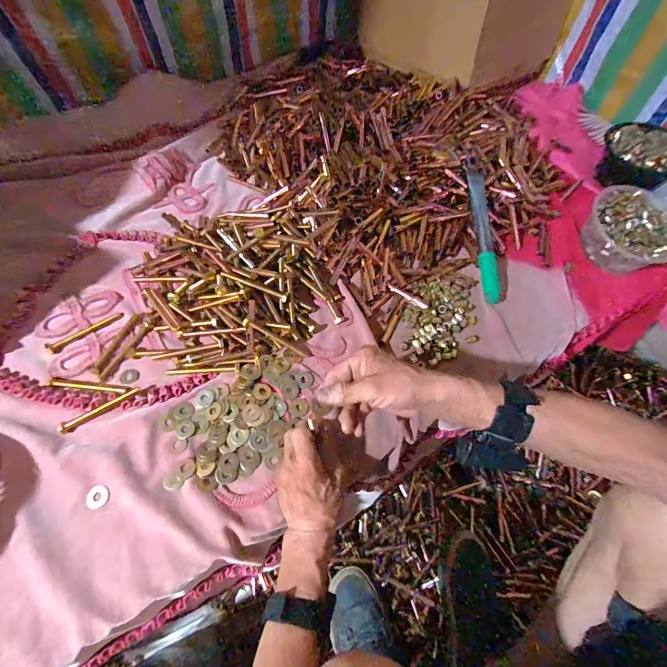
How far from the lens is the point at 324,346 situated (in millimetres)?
546

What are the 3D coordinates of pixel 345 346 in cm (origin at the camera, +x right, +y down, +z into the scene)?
(1.8, 2.1, 53.8)

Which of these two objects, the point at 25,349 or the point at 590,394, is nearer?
the point at 25,349

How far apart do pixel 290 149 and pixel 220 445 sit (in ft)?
1.945

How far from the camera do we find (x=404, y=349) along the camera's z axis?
0.541 metres

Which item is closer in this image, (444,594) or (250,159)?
(444,594)

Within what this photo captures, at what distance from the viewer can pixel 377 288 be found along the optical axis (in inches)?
22.96

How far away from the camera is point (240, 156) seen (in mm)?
735

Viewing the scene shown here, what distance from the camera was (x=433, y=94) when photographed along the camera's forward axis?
0.755 m

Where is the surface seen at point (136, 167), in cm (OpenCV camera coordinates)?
(-37.6, -31.7, 66.0)

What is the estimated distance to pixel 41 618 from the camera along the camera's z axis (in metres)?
0.369

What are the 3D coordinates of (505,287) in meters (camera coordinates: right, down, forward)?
(0.314, -0.084, 0.629)

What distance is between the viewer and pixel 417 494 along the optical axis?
741mm

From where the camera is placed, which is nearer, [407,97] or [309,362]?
[309,362]

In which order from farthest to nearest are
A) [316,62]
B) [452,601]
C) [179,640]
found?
[316,62]
[179,640]
[452,601]

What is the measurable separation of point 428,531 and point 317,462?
0.449 meters

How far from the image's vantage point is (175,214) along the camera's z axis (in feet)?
2.144

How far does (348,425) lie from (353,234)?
1.100ft

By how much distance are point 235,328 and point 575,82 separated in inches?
39.20

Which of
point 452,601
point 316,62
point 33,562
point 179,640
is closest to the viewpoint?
point 33,562

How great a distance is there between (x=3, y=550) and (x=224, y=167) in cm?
70.3

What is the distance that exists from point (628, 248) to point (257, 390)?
0.669m

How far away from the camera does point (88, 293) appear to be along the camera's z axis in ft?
1.830
